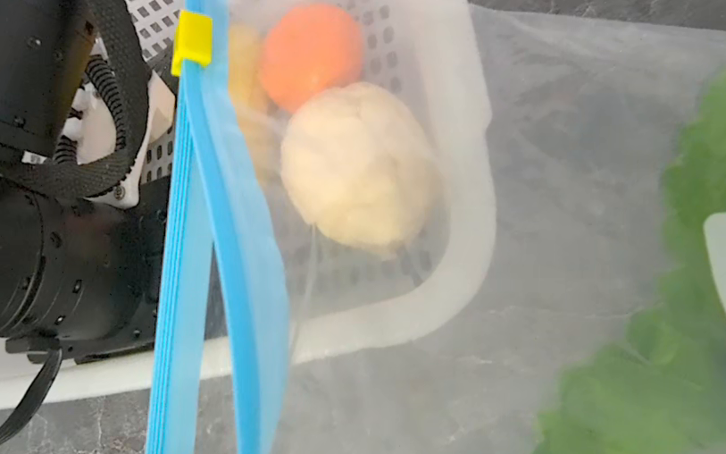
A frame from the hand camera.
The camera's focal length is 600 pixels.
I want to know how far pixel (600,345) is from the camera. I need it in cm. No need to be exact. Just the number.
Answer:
28
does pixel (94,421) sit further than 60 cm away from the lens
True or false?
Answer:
False.
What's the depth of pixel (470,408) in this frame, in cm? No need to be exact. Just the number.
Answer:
29
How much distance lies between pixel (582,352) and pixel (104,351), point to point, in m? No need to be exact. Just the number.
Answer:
0.20
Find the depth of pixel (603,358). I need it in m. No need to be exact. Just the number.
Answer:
0.28
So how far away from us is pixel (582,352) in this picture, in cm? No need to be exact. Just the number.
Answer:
28
